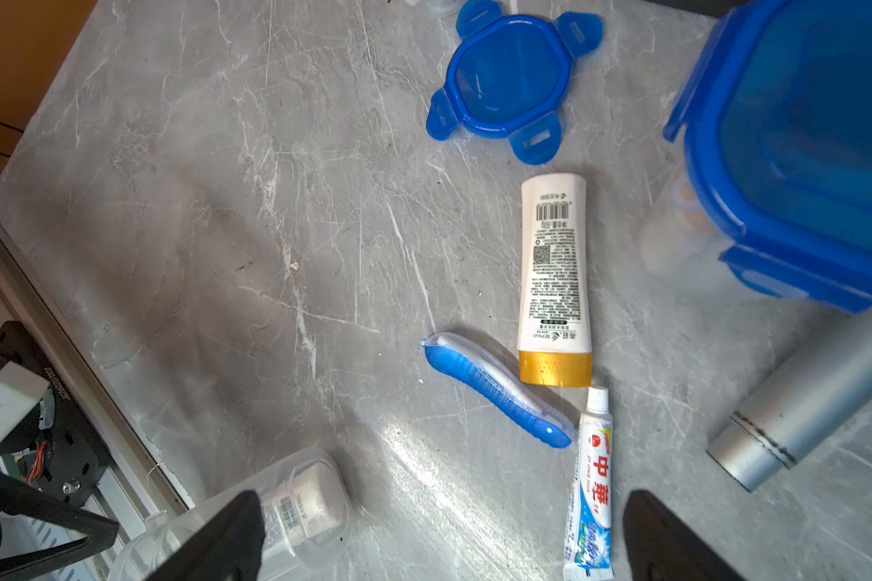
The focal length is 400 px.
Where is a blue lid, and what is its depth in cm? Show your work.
Position in the image: (500, 95)
Endpoints: (452, 57), (565, 93)
Span in pixels = √((565 - 452)² + (93 - 57)²) = 119 px
Actual span ≈ 8.6 cm
Distance from the camera = focal length × actual span / span in pixels = 400 × 8.6 / 119 = 28.9 cm
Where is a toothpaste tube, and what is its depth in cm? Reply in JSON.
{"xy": [588, 522], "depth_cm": 22.9}
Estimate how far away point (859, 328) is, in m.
0.189
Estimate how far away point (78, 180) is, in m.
0.418
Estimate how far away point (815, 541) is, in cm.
20.7
